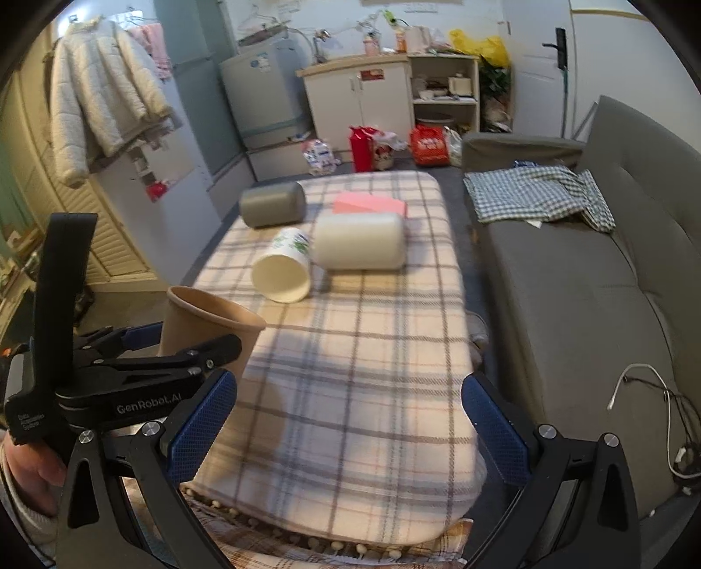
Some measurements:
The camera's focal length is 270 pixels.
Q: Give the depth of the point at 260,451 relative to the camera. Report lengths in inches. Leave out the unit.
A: 8
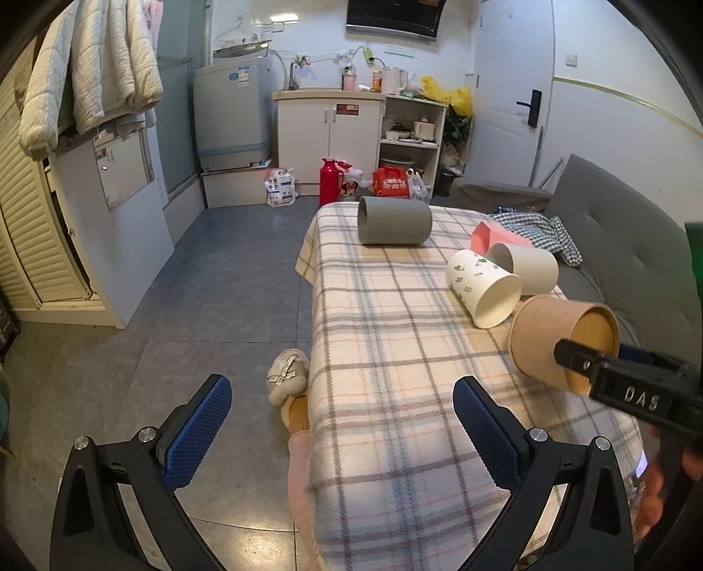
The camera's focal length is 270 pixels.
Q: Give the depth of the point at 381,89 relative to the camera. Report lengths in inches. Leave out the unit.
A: 60
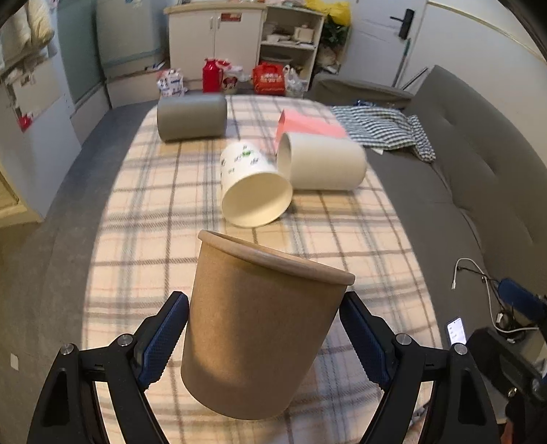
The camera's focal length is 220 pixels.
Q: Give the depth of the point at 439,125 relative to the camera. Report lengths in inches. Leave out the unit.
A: 29
